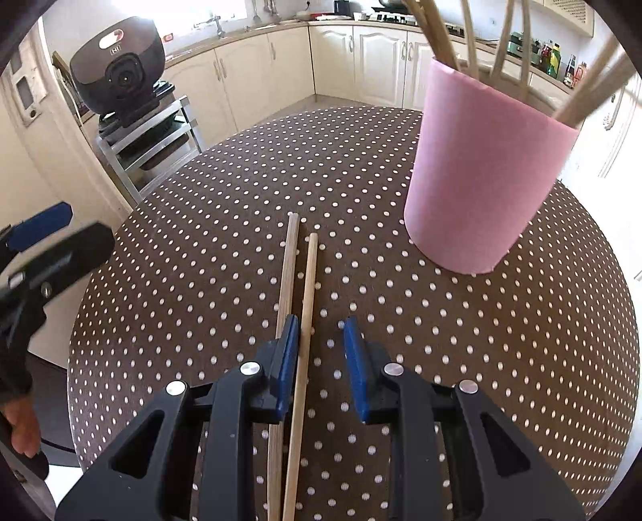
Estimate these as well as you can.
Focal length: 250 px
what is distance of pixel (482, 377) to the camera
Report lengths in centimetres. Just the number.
10.2
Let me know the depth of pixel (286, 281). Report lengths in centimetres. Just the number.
14.1
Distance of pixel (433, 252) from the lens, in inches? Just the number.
5.5
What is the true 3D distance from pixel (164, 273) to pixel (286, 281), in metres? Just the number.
0.095
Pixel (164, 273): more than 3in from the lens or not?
Yes.
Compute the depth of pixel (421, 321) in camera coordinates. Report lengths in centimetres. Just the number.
12.5
